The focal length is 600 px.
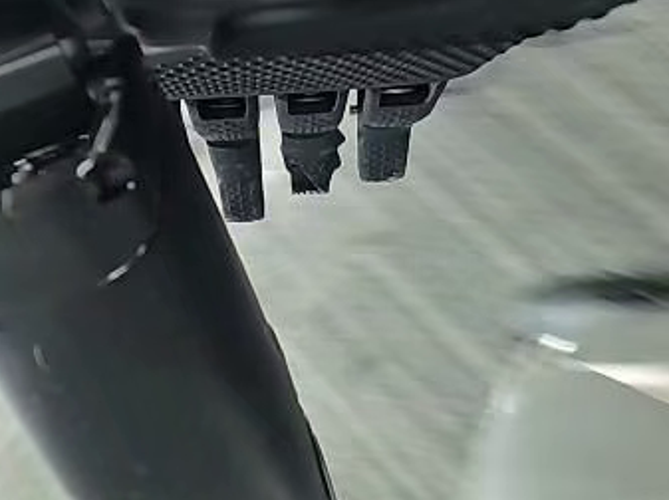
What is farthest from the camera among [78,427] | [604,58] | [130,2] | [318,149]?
[604,58]

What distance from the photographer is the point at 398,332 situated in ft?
2.29

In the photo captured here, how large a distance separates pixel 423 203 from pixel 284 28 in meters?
0.62

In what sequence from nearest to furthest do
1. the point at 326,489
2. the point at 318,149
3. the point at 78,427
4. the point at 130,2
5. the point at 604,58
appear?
the point at 130,2 → the point at 78,427 → the point at 326,489 → the point at 318,149 → the point at 604,58

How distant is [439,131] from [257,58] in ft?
2.02

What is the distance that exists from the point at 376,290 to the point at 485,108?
0.22 meters

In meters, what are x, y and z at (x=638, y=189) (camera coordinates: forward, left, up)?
(0.616, -0.273, 0.056)

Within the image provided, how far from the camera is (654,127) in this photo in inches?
24.00

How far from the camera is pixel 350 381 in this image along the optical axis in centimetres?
72.1

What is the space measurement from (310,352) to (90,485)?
2.161ft

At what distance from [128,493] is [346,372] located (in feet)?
2.13

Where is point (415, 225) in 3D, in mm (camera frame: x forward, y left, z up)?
(679, -84, 28)

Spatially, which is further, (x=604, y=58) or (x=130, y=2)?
(x=604, y=58)

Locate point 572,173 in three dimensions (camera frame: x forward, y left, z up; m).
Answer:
(0.630, -0.222, 0.074)

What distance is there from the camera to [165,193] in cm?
6.7

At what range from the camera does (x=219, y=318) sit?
0.08m

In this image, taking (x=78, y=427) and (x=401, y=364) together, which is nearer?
(x=78, y=427)

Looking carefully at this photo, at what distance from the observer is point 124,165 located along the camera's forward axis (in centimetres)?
6.2

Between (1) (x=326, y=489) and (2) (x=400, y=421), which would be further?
(2) (x=400, y=421)

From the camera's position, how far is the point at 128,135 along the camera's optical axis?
2.45 inches

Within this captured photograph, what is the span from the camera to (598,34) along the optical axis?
2.022 feet

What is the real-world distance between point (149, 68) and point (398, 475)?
0.71 meters

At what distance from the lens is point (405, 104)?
13.1cm
